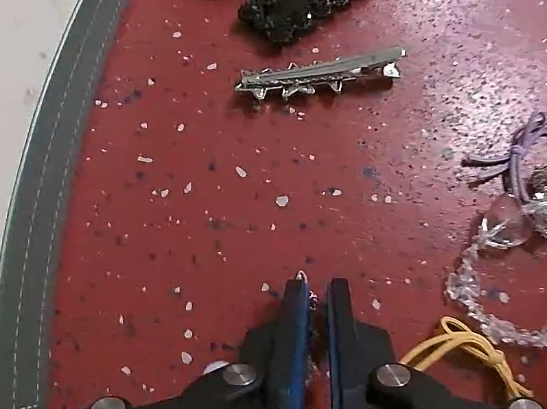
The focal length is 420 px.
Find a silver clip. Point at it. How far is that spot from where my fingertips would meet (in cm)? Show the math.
Where the fingertips would meet: at (317, 293), depth ≈ 13.1 cm
Silver clip: at (292, 81), depth ≈ 15.1 cm
Ahead = object depth − fingertip depth = 15.1 − 13.1 = 2.0 cm
Right of the fingertips ≈ -0.9 cm
Down from the fingertips ≈ -7.2 cm
Straight-line distance = √(ahead² + right² + down²) = √(2.0² + (-0.9)² + (-7.2)²) = 7.5 cm
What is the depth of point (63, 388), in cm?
11.3
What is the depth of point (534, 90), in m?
0.169
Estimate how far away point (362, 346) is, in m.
0.089
